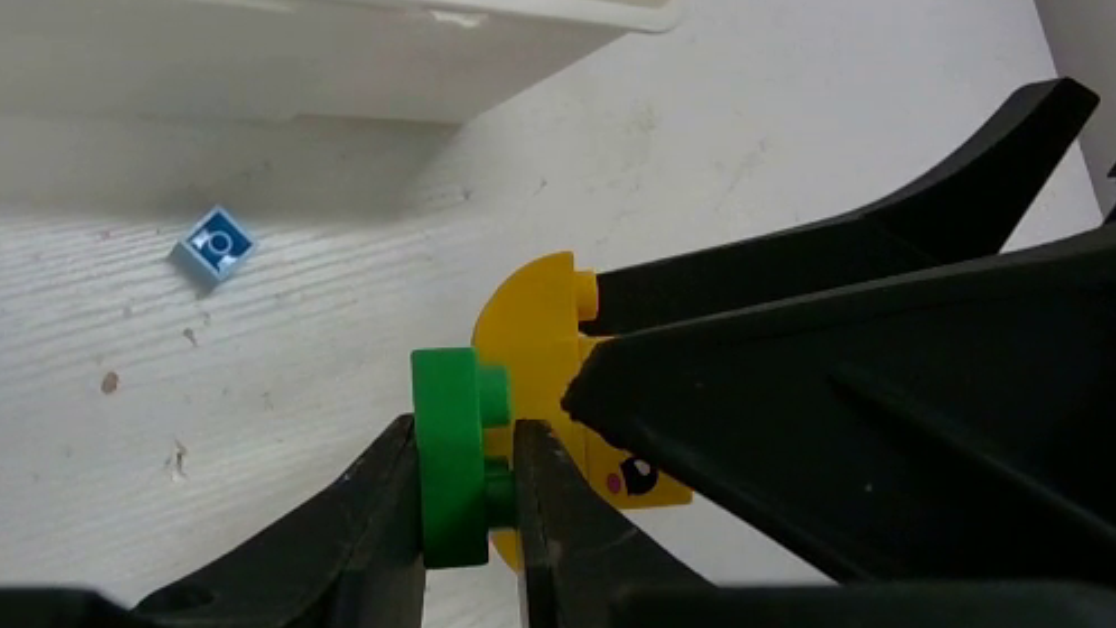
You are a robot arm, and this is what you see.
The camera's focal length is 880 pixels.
> Taking min over x of the image's centre point and the blue brick at (214, 250), which would be picked, the object or the centre?
The object
> If the blue brick at (214, 250) were pushed to the left in the image, would it end up nearer the photo's centre?
No
